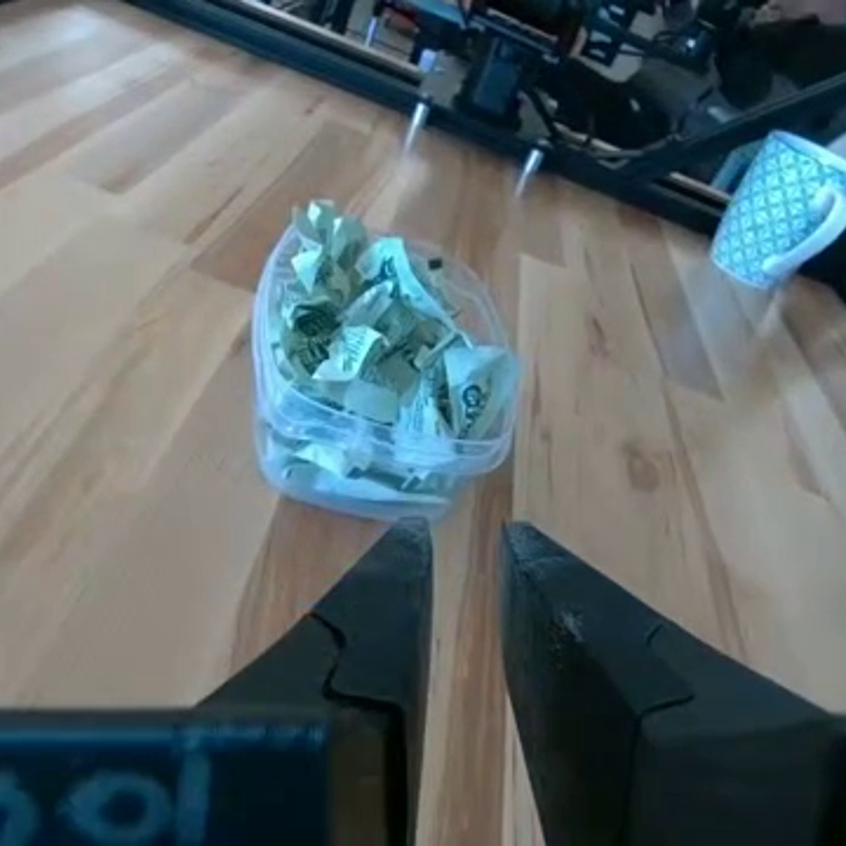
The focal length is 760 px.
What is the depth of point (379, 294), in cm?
27.7
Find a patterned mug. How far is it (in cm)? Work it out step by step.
Position in the image: (783, 200)
Endpoints: (737, 190), (832, 241)
Apparent span = sqrt((832 - 737)**2 + (241 - 190)**2) = 108 px
Real span ~ 8.6 cm
Depth = focal length * real span / apparent span = 760 * 8.6 / 108 = 60.5 cm
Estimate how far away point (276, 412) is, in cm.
25.1
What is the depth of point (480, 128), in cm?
66.8
